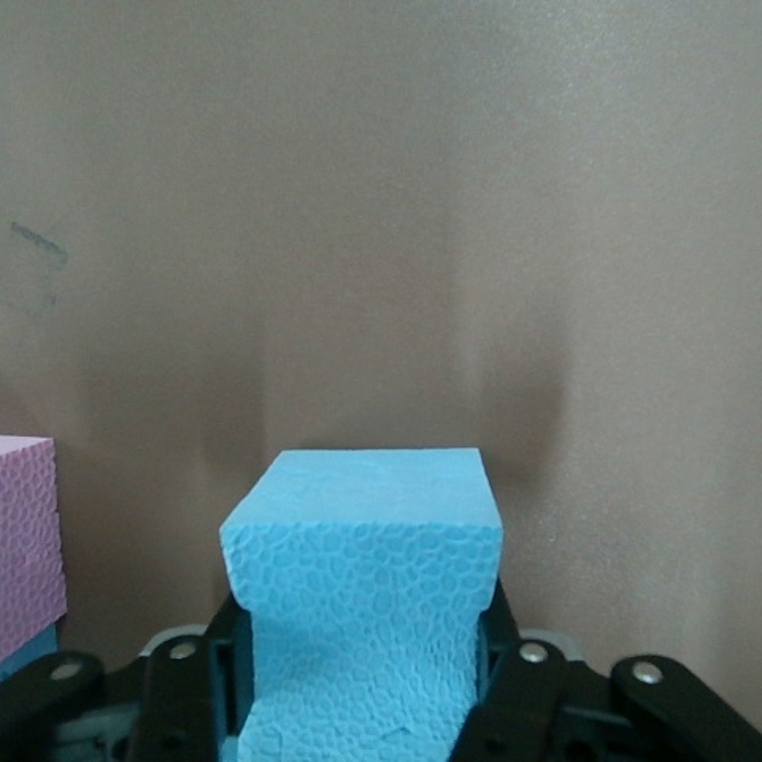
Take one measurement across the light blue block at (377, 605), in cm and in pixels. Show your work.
Real size: about 5.3 cm
Edge pixels: (243, 605), (488, 605)
Apparent size = 488 - 243 = 245 px
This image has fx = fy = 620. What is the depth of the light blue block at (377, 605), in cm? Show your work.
Depth = focal length * real size / apparent size = 620 * 5.3 / 245 = 13.4 cm
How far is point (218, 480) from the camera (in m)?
0.191
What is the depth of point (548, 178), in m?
0.171
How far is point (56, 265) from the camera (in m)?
0.186
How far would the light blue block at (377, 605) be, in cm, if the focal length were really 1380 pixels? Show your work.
Depth = focal length * real size / apparent size = 1380 * 5.3 / 245 = 29.9 cm
